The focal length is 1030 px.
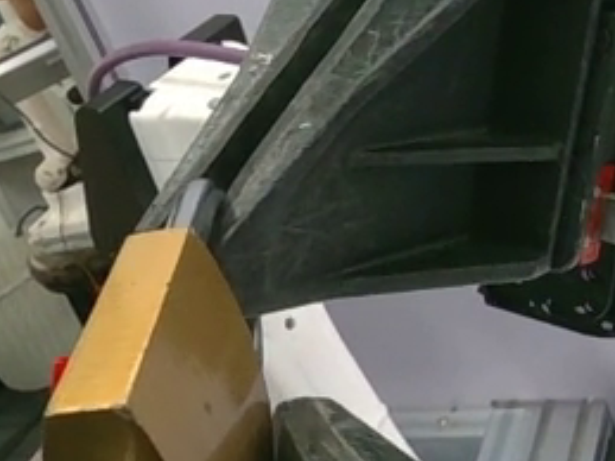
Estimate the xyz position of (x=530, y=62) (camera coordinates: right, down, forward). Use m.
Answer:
(0.040, -0.031, 0.200)

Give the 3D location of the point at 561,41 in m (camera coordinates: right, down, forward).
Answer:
(0.044, -0.034, 0.197)

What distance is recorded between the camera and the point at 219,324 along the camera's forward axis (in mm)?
131

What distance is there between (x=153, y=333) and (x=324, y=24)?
0.305 feet

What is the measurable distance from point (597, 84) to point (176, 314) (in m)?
0.111

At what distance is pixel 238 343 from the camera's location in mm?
135

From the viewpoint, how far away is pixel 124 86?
1.526ft

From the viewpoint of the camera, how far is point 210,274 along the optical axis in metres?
0.133

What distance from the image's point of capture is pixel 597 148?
20.3 centimetres

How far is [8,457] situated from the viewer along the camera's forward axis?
2690 millimetres

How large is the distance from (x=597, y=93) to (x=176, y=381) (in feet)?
0.386

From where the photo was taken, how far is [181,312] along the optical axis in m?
0.120

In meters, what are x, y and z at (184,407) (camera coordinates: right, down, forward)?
(-0.014, 0.019, 0.111)

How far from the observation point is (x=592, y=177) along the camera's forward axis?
20.5 centimetres

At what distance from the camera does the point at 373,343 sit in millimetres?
914
